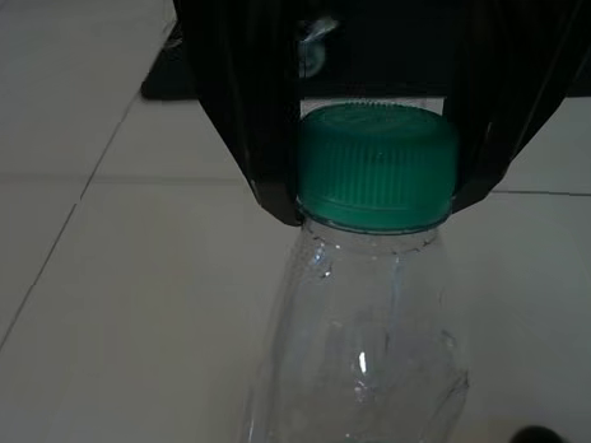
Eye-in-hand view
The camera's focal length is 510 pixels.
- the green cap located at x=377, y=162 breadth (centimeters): 2.7
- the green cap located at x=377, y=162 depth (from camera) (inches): 3.2
